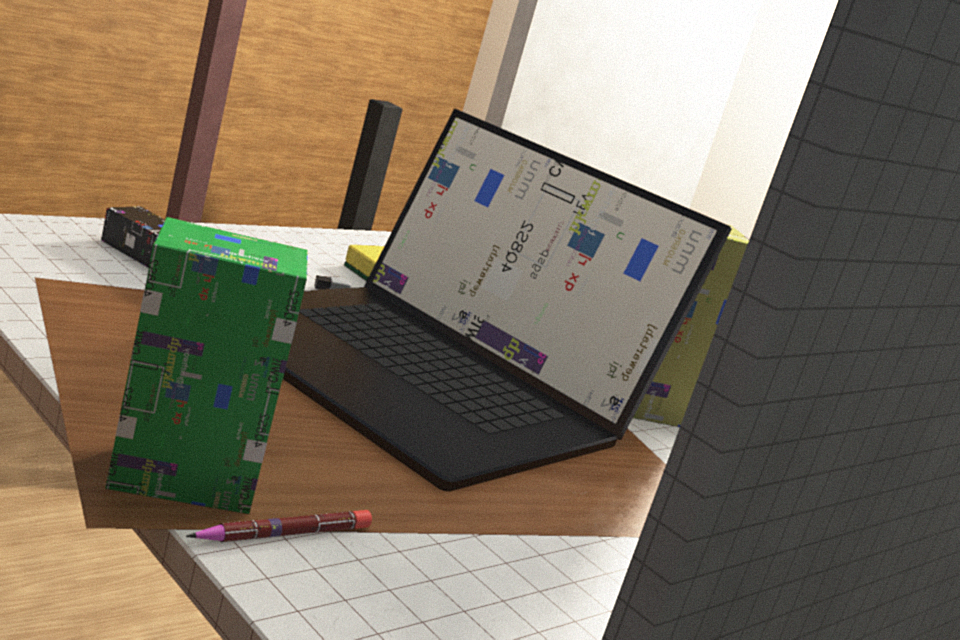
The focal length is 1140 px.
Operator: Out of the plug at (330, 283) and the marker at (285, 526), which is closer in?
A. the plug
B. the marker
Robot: B. the marker
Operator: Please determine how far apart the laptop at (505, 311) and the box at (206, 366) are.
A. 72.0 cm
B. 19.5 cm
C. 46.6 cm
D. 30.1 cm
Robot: C. 46.6 cm
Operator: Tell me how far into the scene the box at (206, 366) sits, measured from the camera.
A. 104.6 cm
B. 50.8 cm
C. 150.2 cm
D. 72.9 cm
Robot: D. 72.9 cm
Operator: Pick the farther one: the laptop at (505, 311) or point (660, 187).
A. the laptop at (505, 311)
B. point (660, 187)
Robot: B. point (660, 187)
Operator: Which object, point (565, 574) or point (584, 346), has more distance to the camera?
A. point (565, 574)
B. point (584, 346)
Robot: B. point (584, 346)
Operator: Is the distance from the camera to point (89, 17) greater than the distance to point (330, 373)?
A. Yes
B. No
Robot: A. Yes
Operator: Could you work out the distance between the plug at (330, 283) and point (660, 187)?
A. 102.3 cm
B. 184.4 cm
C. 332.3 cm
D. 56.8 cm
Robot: B. 184.4 cm
